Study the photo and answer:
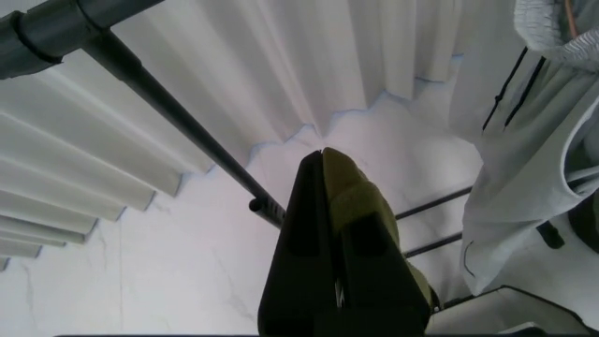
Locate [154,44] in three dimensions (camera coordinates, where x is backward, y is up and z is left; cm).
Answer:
(-85.9, 35.4, 41.3)

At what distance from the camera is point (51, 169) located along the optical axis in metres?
1.07

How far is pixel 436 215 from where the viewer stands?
3.657 feet

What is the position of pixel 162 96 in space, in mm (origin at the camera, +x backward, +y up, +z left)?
(-299, 70, 136)

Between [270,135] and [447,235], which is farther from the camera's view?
[270,135]

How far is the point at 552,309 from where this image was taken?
0.75 metres

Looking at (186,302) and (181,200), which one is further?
(181,200)

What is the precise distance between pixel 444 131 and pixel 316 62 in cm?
59.6

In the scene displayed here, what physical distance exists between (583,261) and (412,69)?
847 millimetres

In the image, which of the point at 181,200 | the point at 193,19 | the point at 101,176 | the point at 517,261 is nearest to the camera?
the point at 193,19

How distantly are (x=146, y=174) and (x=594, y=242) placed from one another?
1.60 metres

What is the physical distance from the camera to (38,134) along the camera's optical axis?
3.110ft

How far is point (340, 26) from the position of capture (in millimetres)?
976

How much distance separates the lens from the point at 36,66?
204mm

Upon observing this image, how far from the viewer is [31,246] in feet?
4.98

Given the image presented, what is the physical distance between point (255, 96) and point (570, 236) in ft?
3.86

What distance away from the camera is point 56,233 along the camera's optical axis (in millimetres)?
1423

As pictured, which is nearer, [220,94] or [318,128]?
[220,94]

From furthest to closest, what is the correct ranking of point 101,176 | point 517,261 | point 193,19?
point 101,176 > point 517,261 > point 193,19

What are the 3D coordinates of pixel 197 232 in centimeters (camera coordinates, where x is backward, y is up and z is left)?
(-136.5, -29.6, 46.1)

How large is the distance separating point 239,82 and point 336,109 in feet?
1.63

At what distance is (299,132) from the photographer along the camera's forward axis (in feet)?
4.68

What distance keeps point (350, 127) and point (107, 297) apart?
135.6 cm
